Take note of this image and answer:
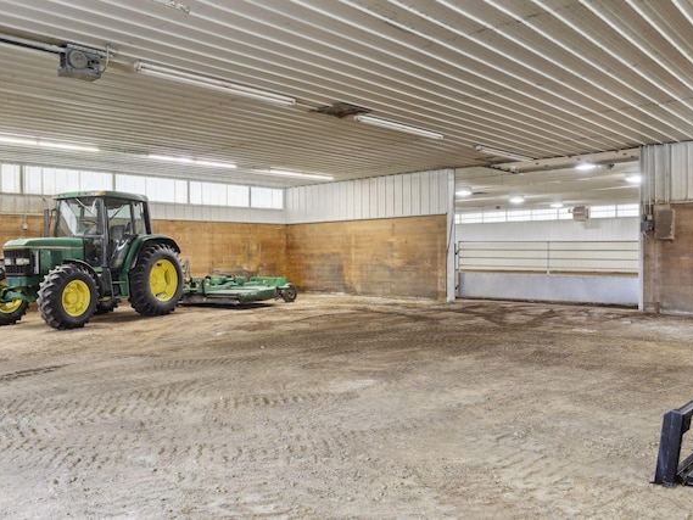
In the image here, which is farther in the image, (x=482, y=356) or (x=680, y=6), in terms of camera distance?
(x=482, y=356)

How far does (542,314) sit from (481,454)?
9.51 meters

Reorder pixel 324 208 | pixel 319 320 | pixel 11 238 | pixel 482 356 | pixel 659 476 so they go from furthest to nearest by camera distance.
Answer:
1. pixel 324 208
2. pixel 11 238
3. pixel 319 320
4. pixel 482 356
5. pixel 659 476

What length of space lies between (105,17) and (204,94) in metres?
2.81

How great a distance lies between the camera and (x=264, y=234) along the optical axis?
19.6 meters

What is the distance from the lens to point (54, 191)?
14789mm

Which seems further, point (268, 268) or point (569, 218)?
point (569, 218)

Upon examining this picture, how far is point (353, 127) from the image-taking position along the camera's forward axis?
1109cm

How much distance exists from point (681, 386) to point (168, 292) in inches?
405

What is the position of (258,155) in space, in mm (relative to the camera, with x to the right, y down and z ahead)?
(-2126, -2540, 13944)

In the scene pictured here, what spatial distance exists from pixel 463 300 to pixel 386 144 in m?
5.72

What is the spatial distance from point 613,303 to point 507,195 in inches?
388

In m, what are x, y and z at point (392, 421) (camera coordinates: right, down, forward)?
(0.38, 1.32, 4.69)

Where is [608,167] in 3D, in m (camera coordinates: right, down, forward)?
(7.11, -2.51, 15.59)

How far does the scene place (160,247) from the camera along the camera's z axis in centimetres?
1241

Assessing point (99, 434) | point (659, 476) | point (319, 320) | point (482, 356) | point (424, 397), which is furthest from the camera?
point (319, 320)

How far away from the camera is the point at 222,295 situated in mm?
13978

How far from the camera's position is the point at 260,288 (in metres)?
14.8

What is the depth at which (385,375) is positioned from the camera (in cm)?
644

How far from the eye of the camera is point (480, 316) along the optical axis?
41.1ft

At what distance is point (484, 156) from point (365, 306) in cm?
482

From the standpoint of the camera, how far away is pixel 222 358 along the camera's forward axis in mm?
7505

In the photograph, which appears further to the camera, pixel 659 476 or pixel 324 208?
pixel 324 208
